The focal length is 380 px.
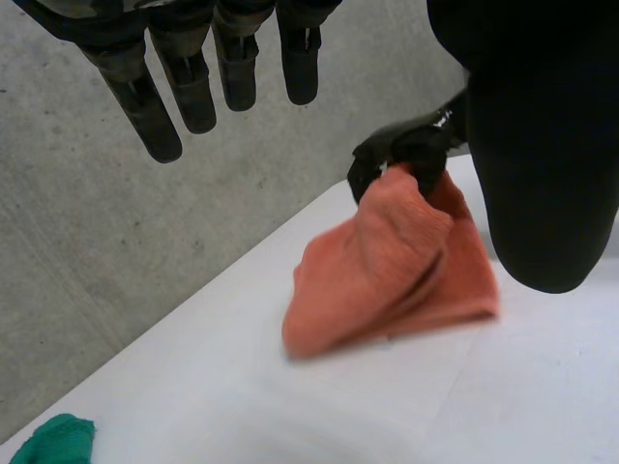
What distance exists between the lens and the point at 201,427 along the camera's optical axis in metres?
0.377

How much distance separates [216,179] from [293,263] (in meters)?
0.263

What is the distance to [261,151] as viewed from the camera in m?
0.856

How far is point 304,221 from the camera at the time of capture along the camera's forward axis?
828mm

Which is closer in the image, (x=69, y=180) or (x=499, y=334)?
(x=499, y=334)

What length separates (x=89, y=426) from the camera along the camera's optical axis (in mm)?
435

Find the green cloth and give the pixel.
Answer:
[54,441]

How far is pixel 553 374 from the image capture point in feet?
0.894

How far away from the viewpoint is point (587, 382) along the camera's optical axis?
0.844 ft

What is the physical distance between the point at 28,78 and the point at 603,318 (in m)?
0.766

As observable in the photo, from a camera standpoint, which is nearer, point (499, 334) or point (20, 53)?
point (499, 334)

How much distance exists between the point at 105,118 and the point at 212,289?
347 millimetres

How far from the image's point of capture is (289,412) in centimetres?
34.7

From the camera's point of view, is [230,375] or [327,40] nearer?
[230,375]

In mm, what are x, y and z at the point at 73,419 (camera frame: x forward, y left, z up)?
(439, 277, -215)

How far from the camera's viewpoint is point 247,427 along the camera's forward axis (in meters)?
0.352

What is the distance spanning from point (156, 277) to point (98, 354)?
153 millimetres

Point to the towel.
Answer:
(386,271)

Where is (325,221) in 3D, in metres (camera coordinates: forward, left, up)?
(0.766, -0.030, 0.027)
